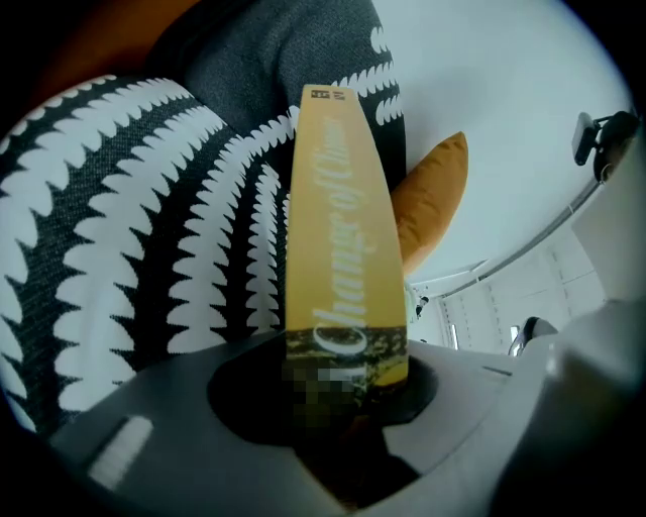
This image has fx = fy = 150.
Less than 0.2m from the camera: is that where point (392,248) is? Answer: yes
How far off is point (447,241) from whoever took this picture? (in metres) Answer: 0.872m
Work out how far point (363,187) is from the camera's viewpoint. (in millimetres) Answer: 82mm
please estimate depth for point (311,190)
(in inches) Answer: 3.2in
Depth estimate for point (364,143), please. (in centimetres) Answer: 9.5cm
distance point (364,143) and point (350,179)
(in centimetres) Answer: 4.1cm
